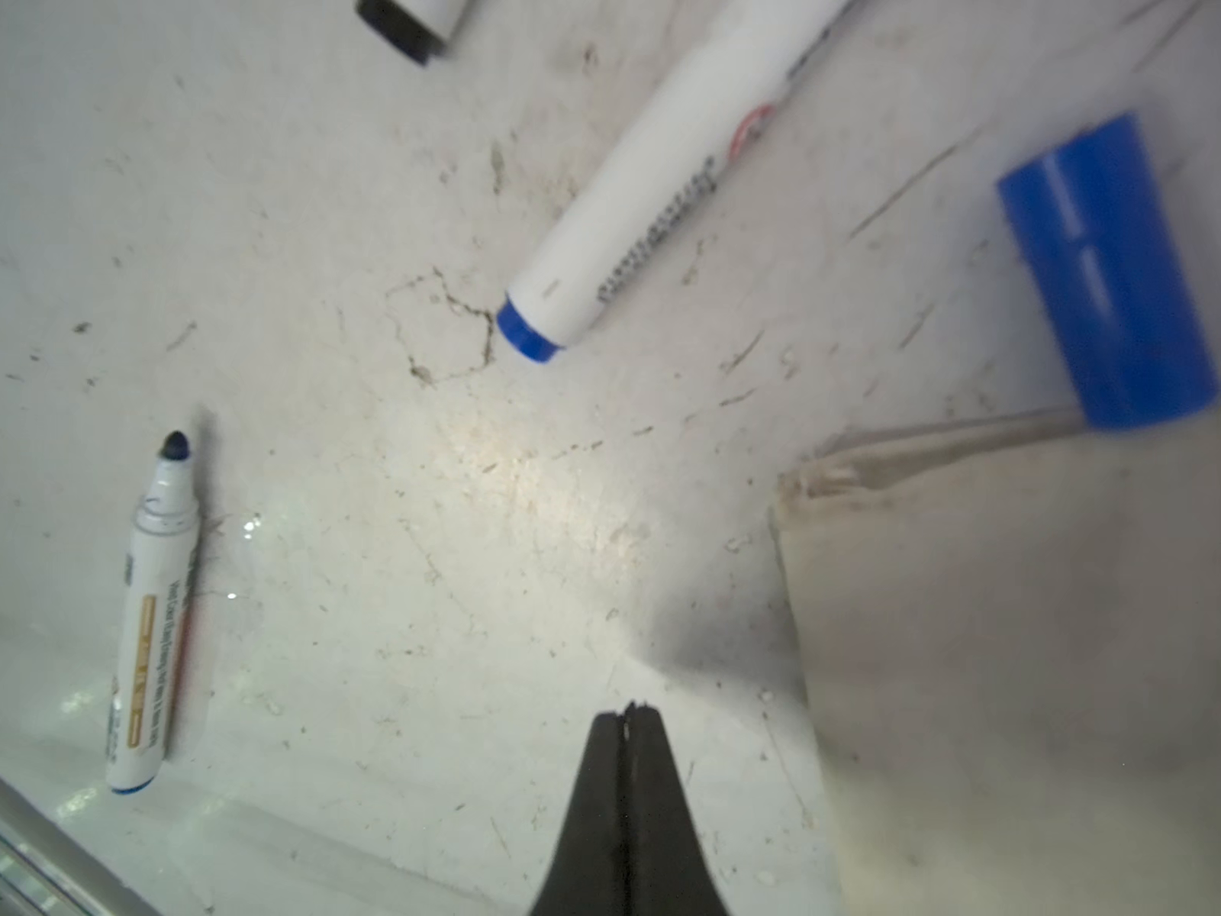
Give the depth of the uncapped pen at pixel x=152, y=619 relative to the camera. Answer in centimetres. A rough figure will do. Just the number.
14
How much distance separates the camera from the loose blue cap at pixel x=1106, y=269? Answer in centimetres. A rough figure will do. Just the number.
6
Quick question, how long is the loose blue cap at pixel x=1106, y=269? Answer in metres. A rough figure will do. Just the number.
0.04
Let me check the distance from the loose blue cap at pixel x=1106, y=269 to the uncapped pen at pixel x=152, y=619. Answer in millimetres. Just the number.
215
